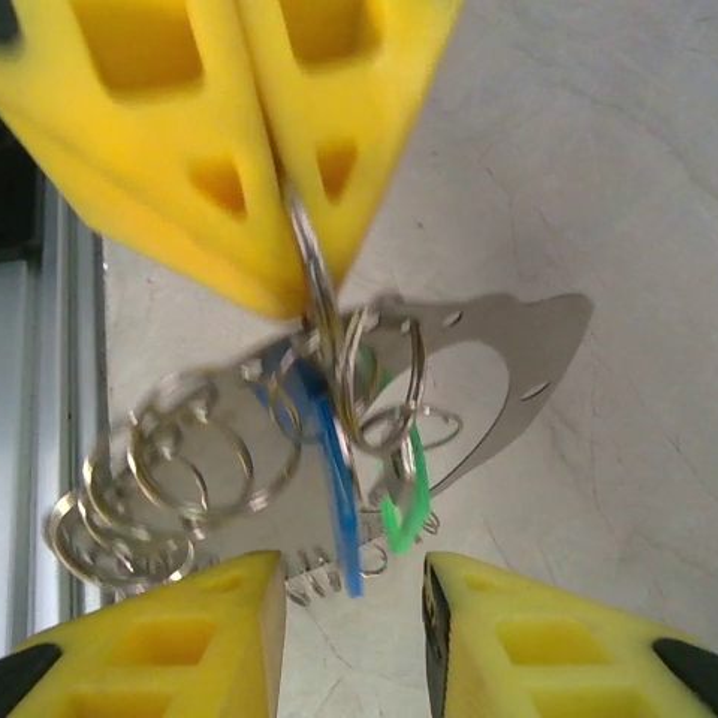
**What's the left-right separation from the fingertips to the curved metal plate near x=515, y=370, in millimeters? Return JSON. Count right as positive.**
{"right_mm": 81}

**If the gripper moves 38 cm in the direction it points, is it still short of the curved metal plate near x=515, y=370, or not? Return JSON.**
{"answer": false}

